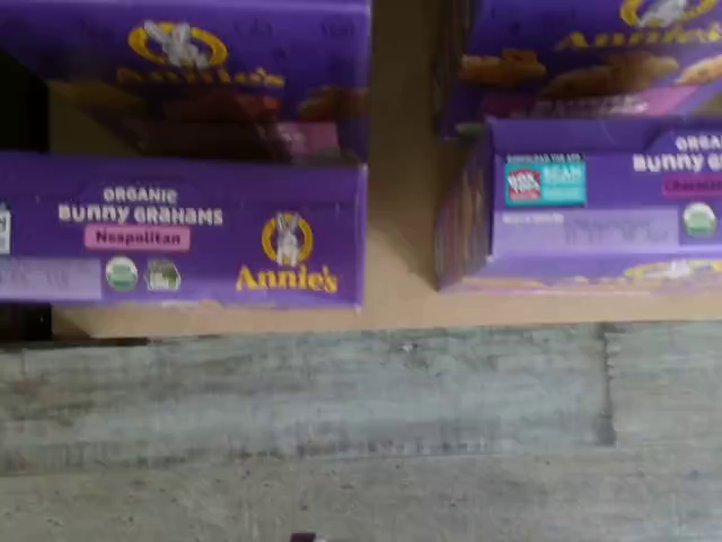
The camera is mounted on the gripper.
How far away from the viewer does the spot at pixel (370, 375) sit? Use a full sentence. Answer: From the lens, the spot at pixel (370, 375) is about 47.6cm away.
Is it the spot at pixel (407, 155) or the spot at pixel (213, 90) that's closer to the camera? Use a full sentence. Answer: In the comparison between the spot at pixel (407, 155) and the spot at pixel (213, 90), the closer to the camera is the spot at pixel (213, 90).
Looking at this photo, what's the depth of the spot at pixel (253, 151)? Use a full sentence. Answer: The distance from the camera to the spot at pixel (253, 151) is 38.8cm.
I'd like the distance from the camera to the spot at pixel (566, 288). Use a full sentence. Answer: From the lens, the spot at pixel (566, 288) is about 33.3cm away.
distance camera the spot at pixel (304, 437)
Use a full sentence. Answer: The photo places the spot at pixel (304, 437) at a depth of 47.3cm.
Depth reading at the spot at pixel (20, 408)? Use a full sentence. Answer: The spot at pixel (20, 408) is at a depth of 47.9cm.
